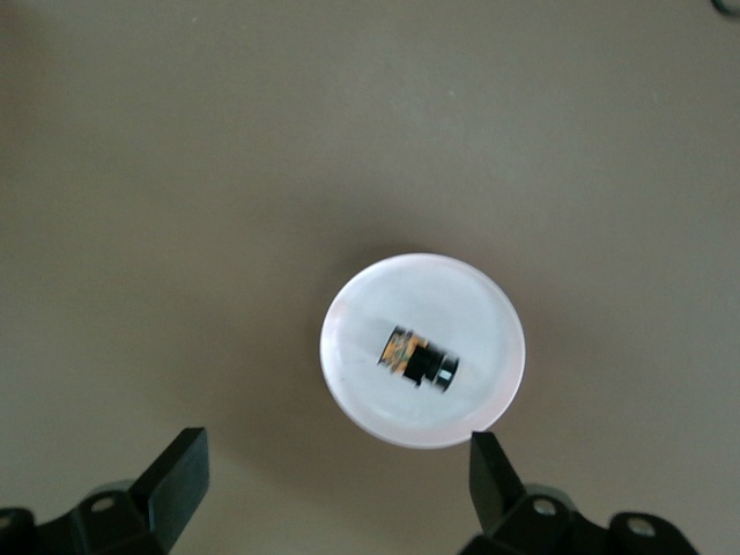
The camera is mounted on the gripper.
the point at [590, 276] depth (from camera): 0.389 m
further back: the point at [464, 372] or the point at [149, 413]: The point at [149, 413]
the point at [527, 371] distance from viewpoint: 0.413 m
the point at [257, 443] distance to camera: 0.472 m
